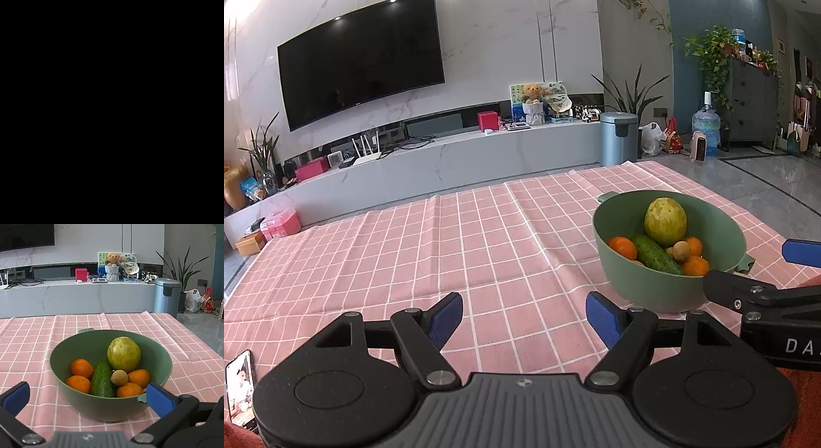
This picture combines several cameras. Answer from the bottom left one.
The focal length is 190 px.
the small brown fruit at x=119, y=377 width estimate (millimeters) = 28
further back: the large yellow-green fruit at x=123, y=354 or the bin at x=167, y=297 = bin
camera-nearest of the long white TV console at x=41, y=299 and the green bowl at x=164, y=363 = green bowl
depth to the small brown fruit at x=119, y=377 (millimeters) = 299
